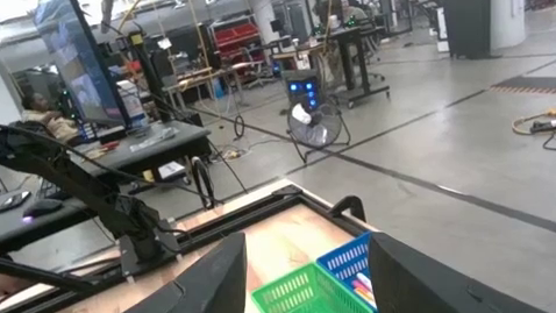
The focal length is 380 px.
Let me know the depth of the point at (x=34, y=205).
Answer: 1.11 metres or so.
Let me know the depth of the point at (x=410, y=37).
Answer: 5.59 metres or so.
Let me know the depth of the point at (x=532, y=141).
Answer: 2.82 metres or so.
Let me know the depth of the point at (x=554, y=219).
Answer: 1.93 metres or so.
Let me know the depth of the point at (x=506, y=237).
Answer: 1.89 metres or so.
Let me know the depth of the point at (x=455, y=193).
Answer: 2.41 metres or so.
